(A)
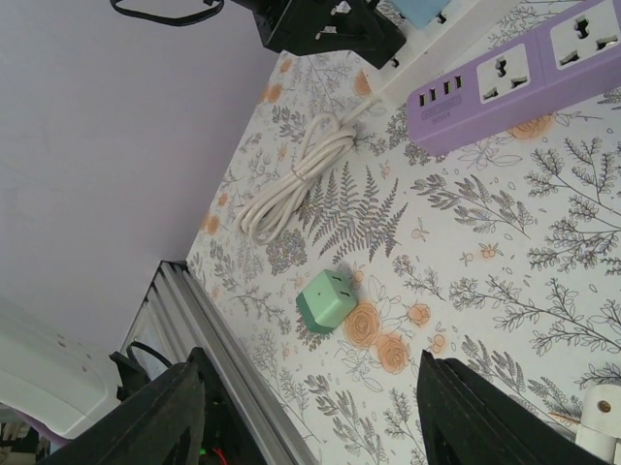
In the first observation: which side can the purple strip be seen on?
Right.
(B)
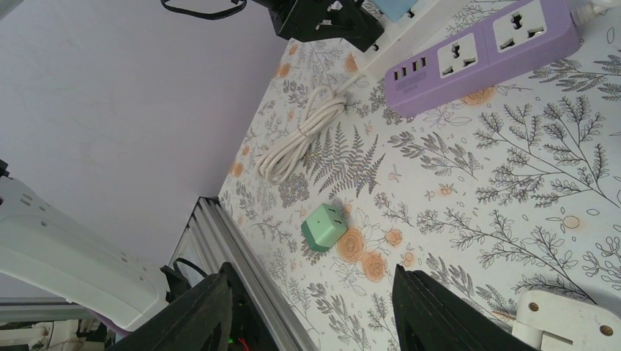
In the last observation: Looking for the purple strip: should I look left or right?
Right.
